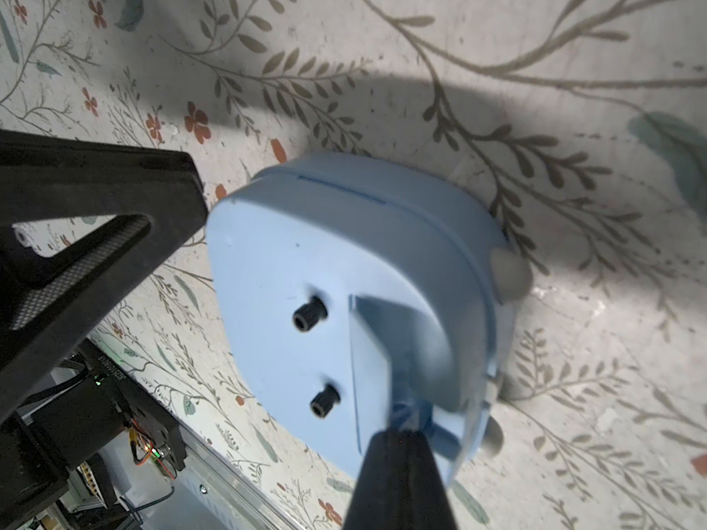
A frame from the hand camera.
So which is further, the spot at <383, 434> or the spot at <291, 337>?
the spot at <291, 337>
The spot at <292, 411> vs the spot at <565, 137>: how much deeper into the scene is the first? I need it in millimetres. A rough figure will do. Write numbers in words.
sixty-one millimetres
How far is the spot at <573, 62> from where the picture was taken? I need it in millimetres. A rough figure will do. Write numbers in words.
eighty-one millimetres
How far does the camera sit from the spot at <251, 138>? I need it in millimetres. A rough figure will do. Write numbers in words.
one hundred sixty-two millimetres
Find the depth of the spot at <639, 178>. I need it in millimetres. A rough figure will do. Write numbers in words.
eighty-three millimetres
